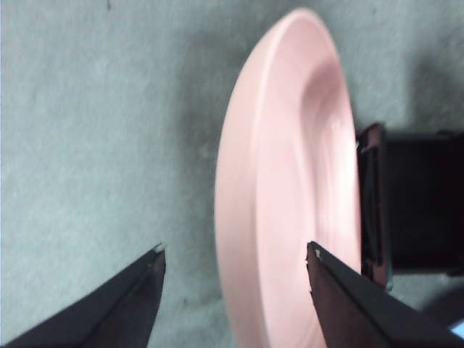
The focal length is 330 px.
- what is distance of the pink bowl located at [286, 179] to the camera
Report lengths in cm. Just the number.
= 23.3
